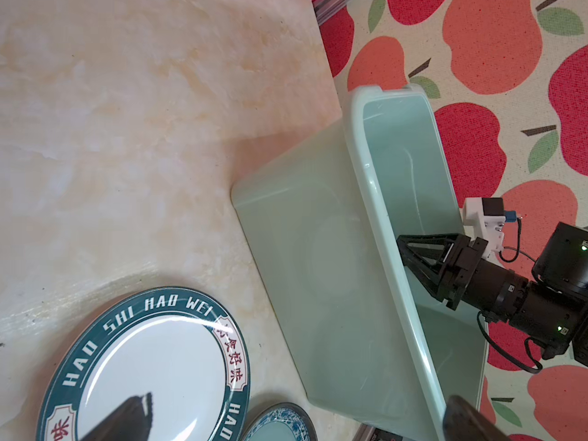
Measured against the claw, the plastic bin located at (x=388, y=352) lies right.
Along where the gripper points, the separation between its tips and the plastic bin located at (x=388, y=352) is 0.15 metres.
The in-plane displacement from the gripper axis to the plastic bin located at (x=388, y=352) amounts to 0.09 metres to the right and 0.14 metres down.
